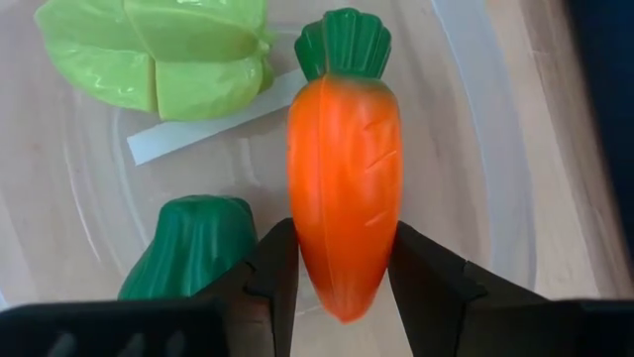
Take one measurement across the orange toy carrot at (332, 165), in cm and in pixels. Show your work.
Actual size ≈ 3.4 cm
Opposite edges: (288, 165), (401, 165)
Size in pixels = 401 − 288 = 113 px
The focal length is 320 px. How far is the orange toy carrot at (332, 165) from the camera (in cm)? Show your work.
Depth = focal length × actual size ÷ size in pixels = 320 × 3.4 ÷ 113 = 9.6 cm
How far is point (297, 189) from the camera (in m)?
0.095
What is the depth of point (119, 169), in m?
0.136
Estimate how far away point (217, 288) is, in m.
0.064
